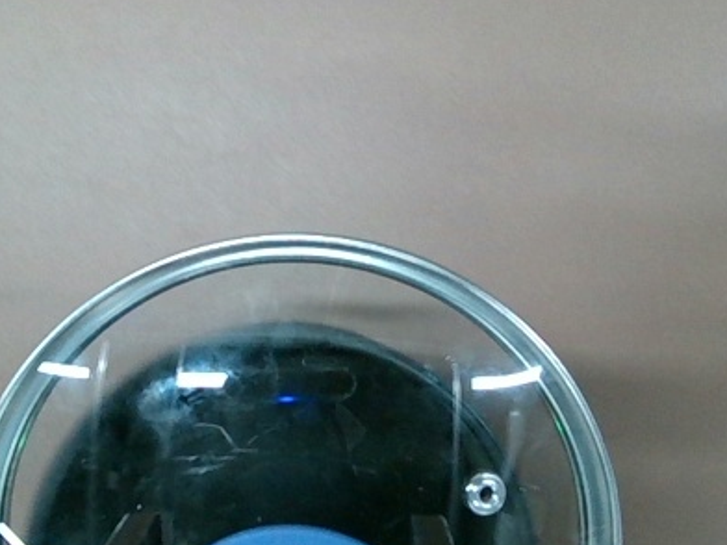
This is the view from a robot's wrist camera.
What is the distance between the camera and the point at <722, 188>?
The depth is 33.0 centimetres.
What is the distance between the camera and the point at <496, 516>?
The depth is 17.9 centimetres.
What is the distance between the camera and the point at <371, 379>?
The depth is 18.3 centimetres.
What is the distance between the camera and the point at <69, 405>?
The depth is 18.1 centimetres.
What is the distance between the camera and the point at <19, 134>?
The depth is 30.4 centimetres.
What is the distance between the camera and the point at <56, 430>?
The depth is 17.9 centimetres.
